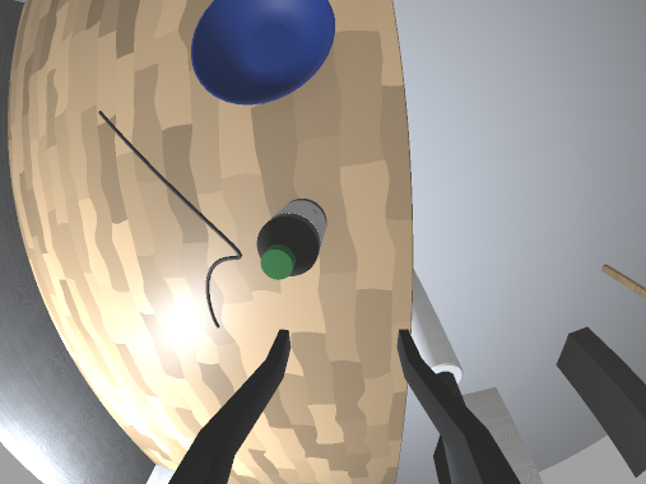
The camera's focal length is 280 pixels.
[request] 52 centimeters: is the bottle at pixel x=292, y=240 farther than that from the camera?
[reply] no
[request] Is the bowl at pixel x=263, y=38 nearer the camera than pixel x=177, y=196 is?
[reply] yes
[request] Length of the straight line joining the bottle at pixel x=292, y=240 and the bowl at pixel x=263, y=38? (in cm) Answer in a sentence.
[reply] The actual distance between the bottle at pixel x=292, y=240 and the bowl at pixel x=263, y=38 is close to 28.4 centimeters.
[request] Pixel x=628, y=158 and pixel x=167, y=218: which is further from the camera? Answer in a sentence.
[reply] Comparing pixel x=628, y=158 with pixel x=167, y=218, the object at greater depth is pixel x=628, y=158.
